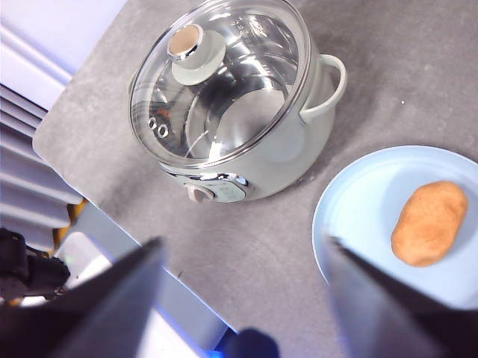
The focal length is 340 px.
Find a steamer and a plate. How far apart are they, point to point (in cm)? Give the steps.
Steamer: at (246, 142), depth ≈ 34.4 cm
Plate: at (358, 216), depth ≈ 39.9 cm
Gap across the image ≈ 15.6 cm
Depth gap = 39.9 - 34.4 = 5.5 cm
Total distance = √(gap across the image² + depth gap²) = √(15.6² + 5.5²) = 16.5 cm
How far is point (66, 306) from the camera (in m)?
0.077
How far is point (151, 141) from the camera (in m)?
0.419
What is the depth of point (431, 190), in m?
0.332
